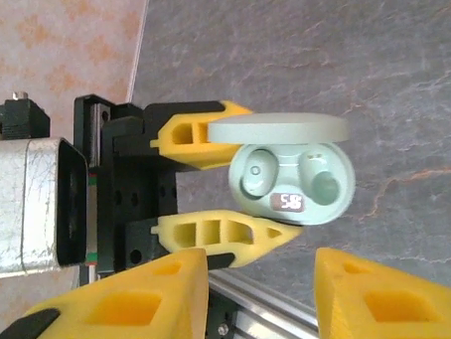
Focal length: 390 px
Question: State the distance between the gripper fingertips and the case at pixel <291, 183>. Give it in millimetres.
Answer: 86

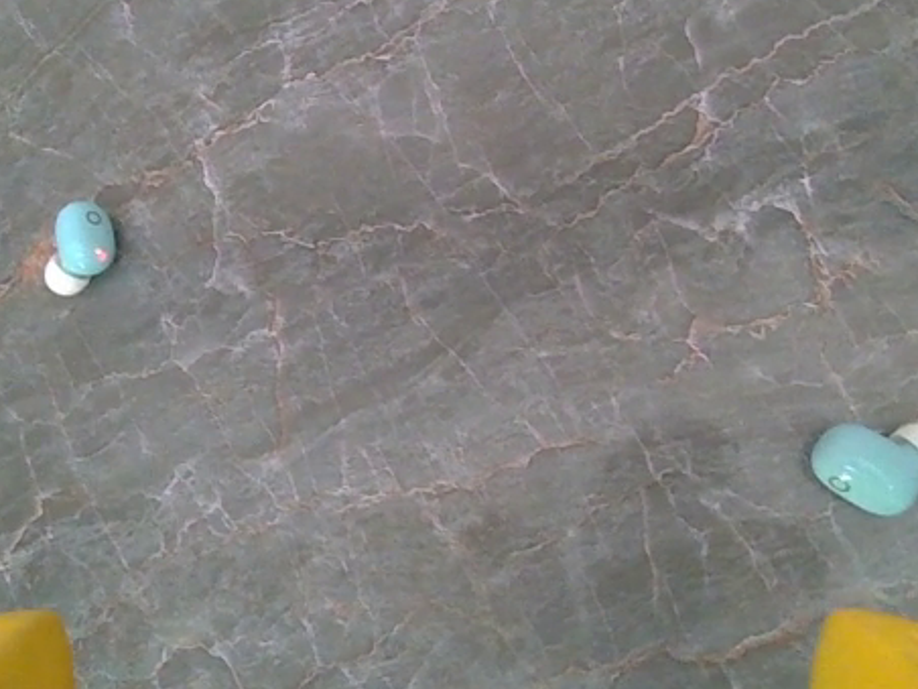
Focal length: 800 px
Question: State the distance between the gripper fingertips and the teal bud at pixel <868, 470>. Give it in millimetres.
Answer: 113

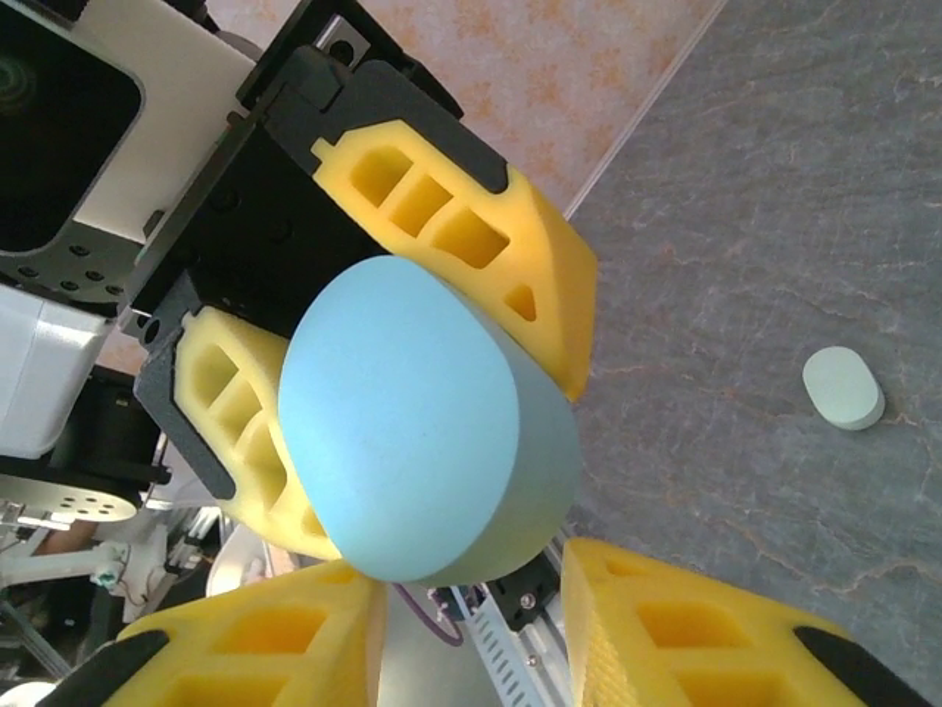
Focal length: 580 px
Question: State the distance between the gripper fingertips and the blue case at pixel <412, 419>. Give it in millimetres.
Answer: 31

